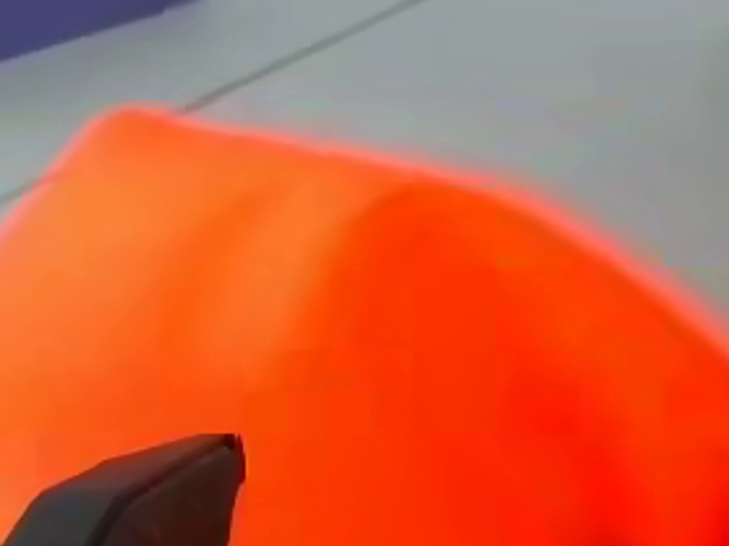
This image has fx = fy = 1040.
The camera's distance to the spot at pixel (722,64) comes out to 28.4 centimeters.
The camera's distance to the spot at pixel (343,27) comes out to 32.7 centimeters.
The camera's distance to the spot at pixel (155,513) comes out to 8.1 centimeters.
